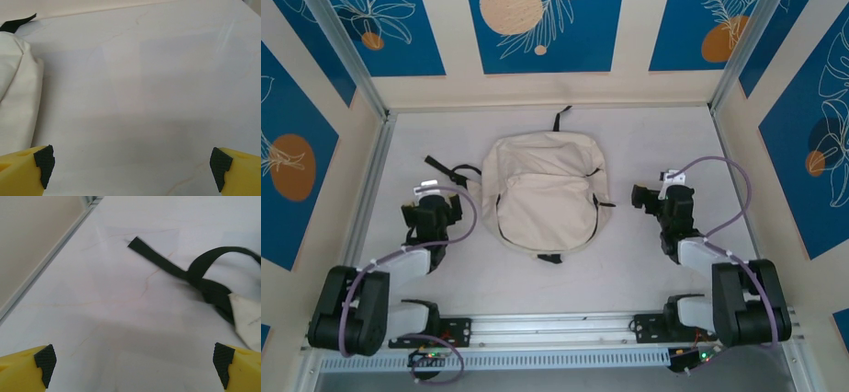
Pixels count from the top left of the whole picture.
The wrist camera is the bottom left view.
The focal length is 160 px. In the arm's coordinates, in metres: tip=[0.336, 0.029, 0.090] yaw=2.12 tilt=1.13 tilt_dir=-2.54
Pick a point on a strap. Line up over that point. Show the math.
Strap: at (179, 269)
Going straight down, the gripper lands at: (142, 379)
Gap right in the picture ≈ 0.059 m
Gap up in the picture ≈ 0.137 m
Picture right, in the arm's axes = (cos(yaw), sin(yaw)) = (cos(2.12), sin(2.12)) = (-0.522, 0.853)
Picture up, in the arm's axes = (-sin(yaw), cos(yaw)) = (-0.853, -0.522)
Move = gap right × picture right + gap up × picture up = 0.059 × (-0.522, 0.853) + 0.137 × (-0.853, -0.522) = (-0.148, -0.021) m
Goal = tip + move = (0.336, 0.029) + (-0.148, -0.021) = (0.188, 0.008) m
Distance to move = √((-0.148)² + (-0.021)²) = 0.149 m
Lined up before the move (within 0.02 m)? 0.149 ≥ 0.02, so no
